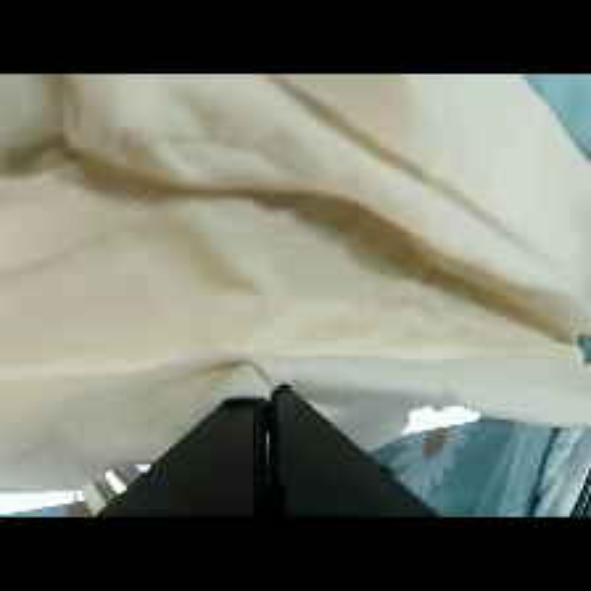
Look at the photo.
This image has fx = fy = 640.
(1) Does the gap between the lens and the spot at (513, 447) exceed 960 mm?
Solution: Nope.
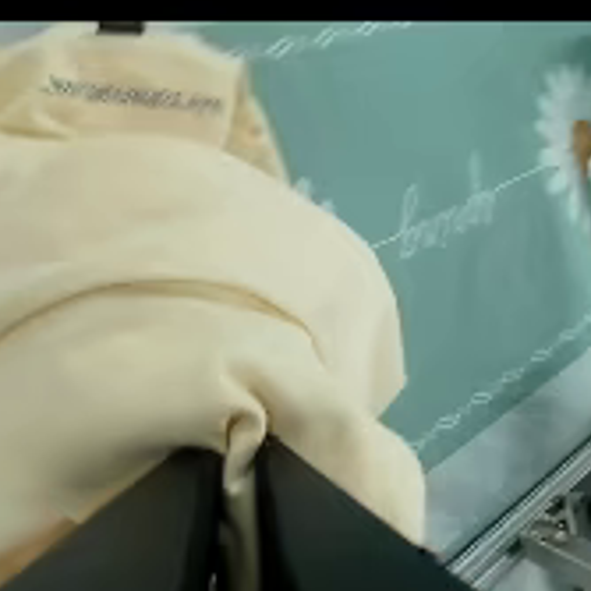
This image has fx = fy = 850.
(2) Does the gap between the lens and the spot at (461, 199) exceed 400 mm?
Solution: Yep.
